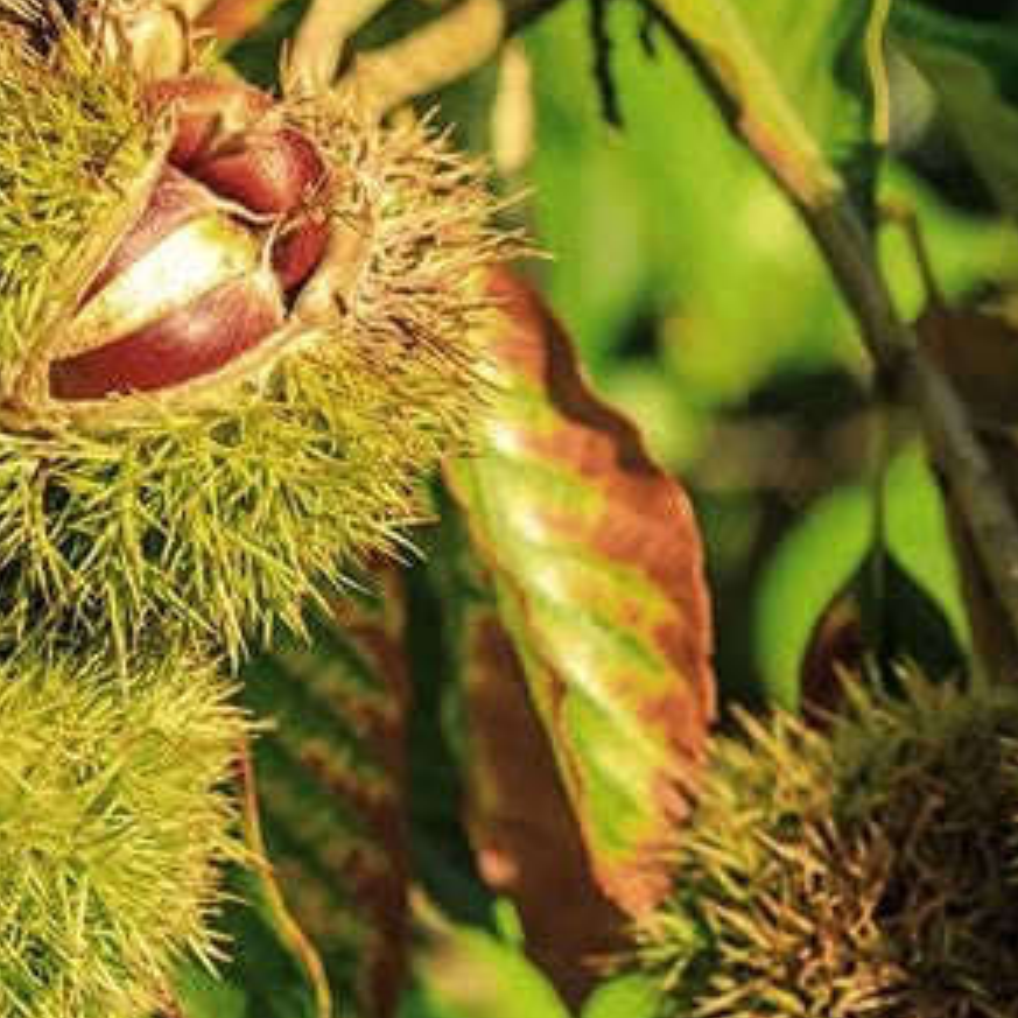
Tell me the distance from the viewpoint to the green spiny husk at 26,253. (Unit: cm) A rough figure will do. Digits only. 43
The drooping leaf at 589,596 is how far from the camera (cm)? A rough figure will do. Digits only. 50
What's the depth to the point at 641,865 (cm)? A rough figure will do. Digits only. 49
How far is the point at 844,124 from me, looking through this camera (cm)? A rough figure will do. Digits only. 53
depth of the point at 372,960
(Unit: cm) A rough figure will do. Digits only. 52
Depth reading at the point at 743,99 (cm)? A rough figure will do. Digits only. 52
